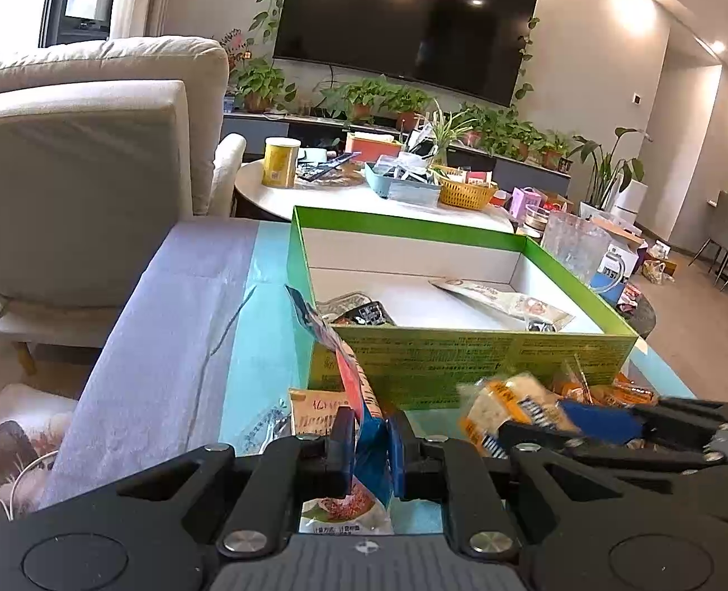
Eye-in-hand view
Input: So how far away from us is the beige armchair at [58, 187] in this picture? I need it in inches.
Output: 19.5 inches
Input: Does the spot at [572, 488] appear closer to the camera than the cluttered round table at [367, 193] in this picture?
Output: yes
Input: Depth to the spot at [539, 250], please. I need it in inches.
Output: 17.8 inches
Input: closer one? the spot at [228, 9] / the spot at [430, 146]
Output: the spot at [430, 146]
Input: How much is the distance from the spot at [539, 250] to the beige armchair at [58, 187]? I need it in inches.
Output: 26.4 inches
